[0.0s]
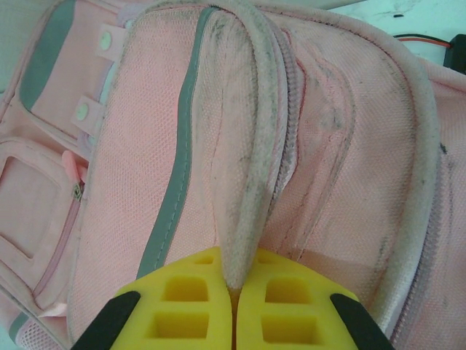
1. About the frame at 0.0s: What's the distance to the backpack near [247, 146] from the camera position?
The z-distance from the camera to the backpack near [247, 146] is 74 millimeters.
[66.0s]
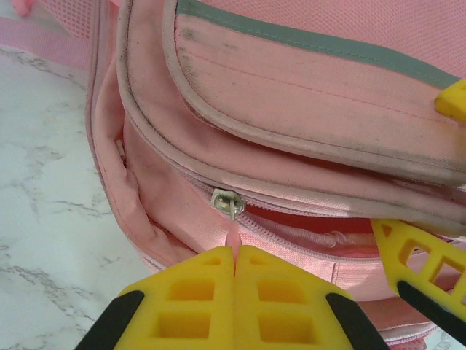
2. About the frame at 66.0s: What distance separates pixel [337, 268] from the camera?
In camera coordinates, pixel [337, 268] has a depth of 133 millimeters.
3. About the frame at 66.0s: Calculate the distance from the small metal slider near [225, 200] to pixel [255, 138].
Straight-line distance, the small metal slider near [225, 200] to pixel [255, 138]: 27 millimeters.
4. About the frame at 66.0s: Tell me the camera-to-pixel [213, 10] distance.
Pixel [213, 10] appears at a camera distance of 129 millimeters.
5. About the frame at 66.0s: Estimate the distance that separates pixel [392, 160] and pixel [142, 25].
The distance from pixel [392, 160] to pixel [142, 25] is 129 millimeters.
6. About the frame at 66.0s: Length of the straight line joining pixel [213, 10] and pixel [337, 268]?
Pixel [213, 10] and pixel [337, 268] are 132 millimeters apart.
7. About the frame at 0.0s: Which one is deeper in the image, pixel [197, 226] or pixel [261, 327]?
Between pixel [261, 327] and pixel [197, 226], the greater distance from the camera belongs to pixel [197, 226].
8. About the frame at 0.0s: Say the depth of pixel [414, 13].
Looking through the camera, pixel [414, 13] is about 347 millimeters away.
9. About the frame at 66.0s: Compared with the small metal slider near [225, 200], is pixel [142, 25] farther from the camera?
Yes.
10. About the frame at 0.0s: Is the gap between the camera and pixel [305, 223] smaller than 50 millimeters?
No.
